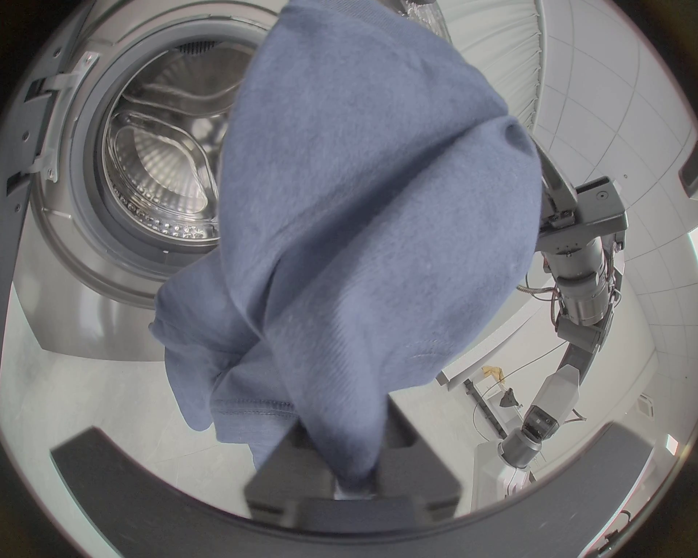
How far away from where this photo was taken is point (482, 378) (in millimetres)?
1893

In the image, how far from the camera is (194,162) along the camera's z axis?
33.1 cm

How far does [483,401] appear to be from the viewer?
1821 mm

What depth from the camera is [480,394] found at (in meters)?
1.83

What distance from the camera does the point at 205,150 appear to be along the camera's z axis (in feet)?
1.07

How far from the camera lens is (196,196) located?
0.39 meters

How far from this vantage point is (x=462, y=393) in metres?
1.77

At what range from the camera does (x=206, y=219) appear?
1.481 feet
